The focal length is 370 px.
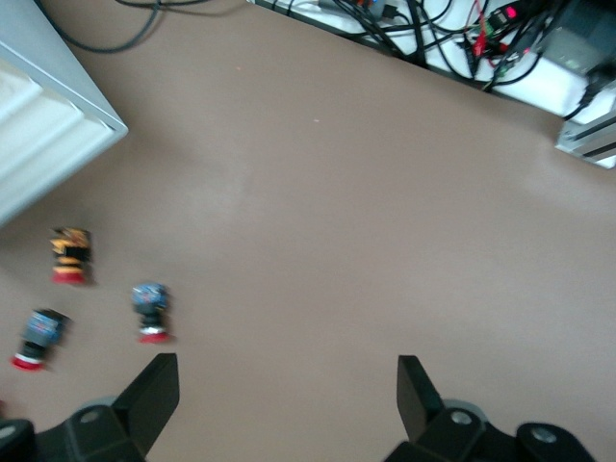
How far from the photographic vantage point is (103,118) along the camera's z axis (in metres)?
0.489

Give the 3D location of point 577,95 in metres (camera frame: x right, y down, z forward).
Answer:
(0.375, -0.196, 0.519)

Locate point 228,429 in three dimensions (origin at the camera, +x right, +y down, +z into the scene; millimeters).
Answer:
(-113, 268, 510)

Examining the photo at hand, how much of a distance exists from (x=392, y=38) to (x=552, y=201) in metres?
0.324

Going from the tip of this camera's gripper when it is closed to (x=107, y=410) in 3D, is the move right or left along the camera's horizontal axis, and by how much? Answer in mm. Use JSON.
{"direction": "left", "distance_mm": 50}

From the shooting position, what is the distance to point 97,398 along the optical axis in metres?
0.519

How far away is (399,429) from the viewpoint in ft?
1.646

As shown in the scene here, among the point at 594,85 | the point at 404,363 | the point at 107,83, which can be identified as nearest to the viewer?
the point at 404,363

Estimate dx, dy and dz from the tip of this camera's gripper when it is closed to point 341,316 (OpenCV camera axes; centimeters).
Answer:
(5.2, 4.9, 35.0)

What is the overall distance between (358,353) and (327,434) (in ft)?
0.384

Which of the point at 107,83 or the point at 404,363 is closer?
the point at 404,363

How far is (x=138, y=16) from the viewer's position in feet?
1.809

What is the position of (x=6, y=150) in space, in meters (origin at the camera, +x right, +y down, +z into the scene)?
(-0.367, -0.102, 0.446)

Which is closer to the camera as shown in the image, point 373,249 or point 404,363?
point 404,363

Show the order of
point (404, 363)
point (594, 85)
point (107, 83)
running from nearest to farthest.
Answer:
point (404, 363)
point (594, 85)
point (107, 83)

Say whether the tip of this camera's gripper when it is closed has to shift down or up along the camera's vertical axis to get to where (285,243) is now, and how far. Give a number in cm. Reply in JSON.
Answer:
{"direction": "up", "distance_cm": 5.1}

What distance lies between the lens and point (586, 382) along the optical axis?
497mm

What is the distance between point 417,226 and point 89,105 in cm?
44.8

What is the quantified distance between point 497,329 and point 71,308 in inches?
23.51

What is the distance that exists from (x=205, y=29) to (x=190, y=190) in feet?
0.790

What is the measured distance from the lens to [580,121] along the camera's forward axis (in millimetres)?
516

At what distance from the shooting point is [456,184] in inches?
20.49

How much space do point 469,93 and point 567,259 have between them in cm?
26.8

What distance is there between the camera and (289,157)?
0.531m

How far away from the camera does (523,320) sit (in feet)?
1.657

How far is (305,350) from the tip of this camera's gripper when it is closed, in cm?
36.2

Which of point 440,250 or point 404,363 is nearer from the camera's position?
point 404,363
